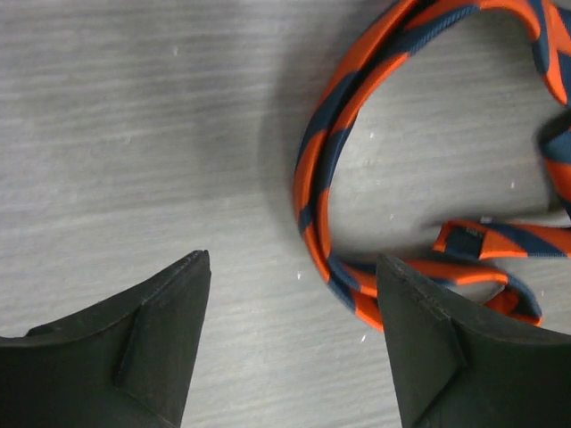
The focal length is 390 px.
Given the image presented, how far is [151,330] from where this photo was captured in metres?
0.09

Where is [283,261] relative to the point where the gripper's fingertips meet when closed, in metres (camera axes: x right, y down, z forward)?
(-0.003, 0.007, 0.061)

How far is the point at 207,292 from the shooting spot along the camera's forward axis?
5.85 inches

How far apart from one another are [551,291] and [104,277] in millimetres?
294

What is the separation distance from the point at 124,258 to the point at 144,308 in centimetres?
10.8

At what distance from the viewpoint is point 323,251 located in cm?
17.0

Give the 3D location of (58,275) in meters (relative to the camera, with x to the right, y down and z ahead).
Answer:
(-0.108, 0.030, 0.186)

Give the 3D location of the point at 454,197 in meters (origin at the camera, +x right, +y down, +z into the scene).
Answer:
(0.097, -0.009, 0.216)

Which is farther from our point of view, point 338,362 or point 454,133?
point 338,362

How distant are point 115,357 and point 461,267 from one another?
189 mm

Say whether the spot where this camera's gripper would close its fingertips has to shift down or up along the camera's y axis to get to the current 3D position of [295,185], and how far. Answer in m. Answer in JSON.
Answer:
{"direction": "up", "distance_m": 0.031}

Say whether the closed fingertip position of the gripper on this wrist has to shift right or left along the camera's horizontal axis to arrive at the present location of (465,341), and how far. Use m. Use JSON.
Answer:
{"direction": "right", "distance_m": 0.031}

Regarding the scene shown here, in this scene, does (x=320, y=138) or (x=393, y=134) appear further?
(x=393, y=134)

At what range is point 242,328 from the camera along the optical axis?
0.733 feet

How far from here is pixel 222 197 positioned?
18.7 centimetres

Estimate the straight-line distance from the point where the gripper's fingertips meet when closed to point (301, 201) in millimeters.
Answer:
29

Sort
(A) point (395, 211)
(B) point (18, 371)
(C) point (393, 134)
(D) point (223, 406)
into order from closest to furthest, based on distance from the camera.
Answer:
(B) point (18, 371), (C) point (393, 134), (A) point (395, 211), (D) point (223, 406)

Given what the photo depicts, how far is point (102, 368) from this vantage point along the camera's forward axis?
0.07 meters

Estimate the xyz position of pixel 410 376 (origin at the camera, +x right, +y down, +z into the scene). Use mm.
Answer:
(34, 44, 103)

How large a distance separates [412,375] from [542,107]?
0.586 feet

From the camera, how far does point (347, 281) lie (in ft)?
0.57

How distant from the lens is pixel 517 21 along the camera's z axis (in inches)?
7.09

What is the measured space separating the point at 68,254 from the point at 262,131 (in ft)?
0.35

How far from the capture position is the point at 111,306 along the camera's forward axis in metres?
0.09

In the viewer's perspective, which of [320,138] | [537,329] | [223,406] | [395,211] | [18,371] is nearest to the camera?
[18,371]

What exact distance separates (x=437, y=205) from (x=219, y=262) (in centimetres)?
12.5
